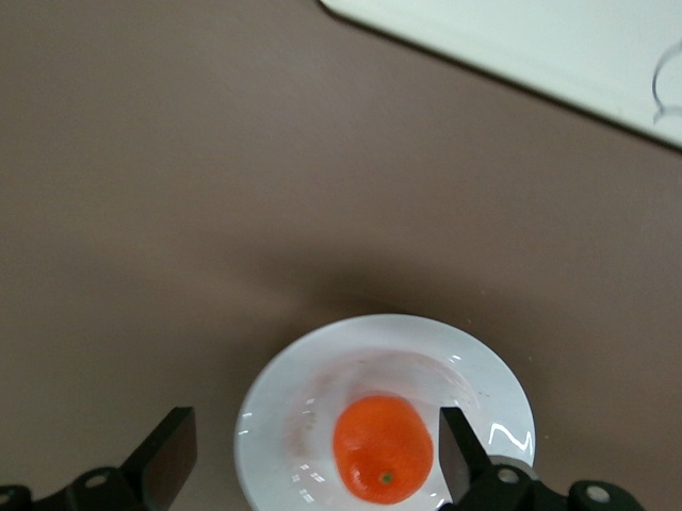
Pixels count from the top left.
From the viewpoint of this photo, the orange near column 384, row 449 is 0.283 m away.
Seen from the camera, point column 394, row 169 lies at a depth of 0.295 m.
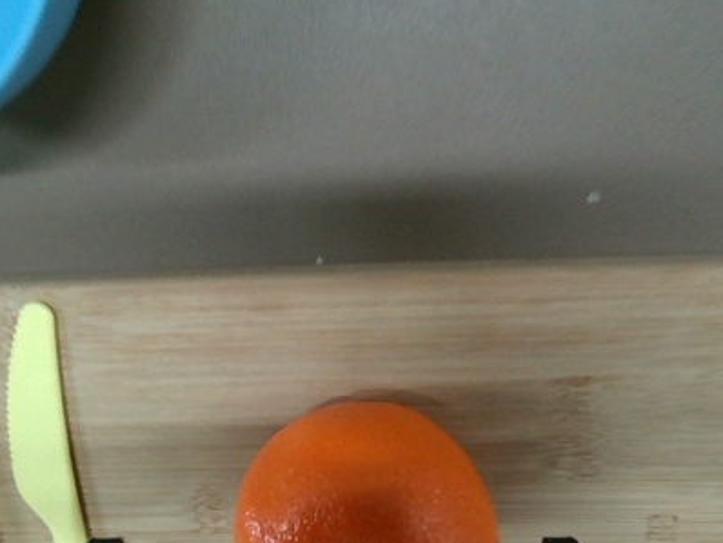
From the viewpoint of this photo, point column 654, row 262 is 0.214 m away.
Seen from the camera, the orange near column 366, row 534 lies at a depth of 0.181 m.
